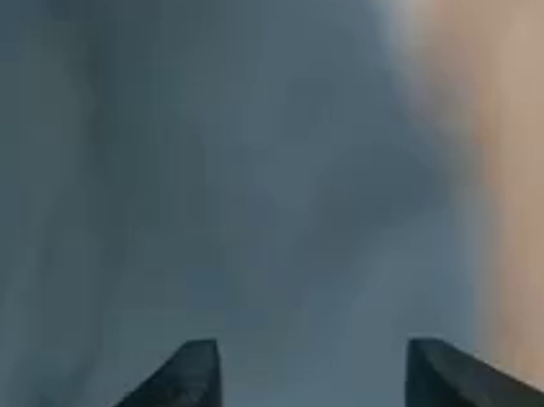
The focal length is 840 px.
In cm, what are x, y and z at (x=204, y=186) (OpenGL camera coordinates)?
(-2.5, 0.6, -30.6)

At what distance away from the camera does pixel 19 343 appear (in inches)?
10.63

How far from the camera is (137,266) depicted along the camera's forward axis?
0.943ft

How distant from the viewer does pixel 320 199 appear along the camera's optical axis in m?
0.30

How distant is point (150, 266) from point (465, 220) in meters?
0.11

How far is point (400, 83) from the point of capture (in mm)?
334

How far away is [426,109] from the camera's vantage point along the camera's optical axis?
1.064ft

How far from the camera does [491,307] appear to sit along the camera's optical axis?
10.64 inches

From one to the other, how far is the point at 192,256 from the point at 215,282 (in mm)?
14

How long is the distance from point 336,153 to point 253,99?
0.04m

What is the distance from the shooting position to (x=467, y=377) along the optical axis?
9.1cm

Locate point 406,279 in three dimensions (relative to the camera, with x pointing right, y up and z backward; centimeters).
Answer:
(4.4, -2.6, -27.9)

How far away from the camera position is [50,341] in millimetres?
271

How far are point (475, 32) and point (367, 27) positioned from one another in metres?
0.04

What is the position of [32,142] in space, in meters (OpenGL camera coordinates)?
(-0.088, 0.022, -0.303)

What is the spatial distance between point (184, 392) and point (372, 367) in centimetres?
18.1

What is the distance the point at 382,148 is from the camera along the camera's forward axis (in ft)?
1.03
